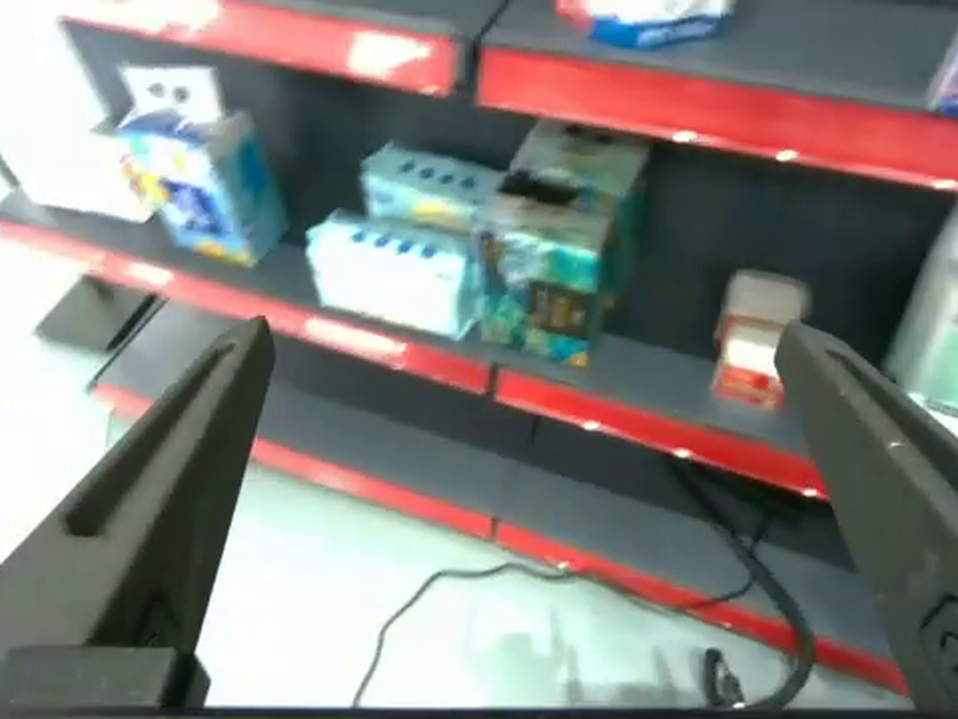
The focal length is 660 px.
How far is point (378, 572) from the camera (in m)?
1.150
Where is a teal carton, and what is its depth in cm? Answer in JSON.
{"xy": [553, 252], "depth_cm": 64.5}
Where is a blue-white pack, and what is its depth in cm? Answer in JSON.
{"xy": [402, 252], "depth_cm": 76.0}
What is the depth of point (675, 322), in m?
0.811
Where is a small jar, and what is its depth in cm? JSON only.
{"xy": [759, 342], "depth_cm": 69.8}
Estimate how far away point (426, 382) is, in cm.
118.1
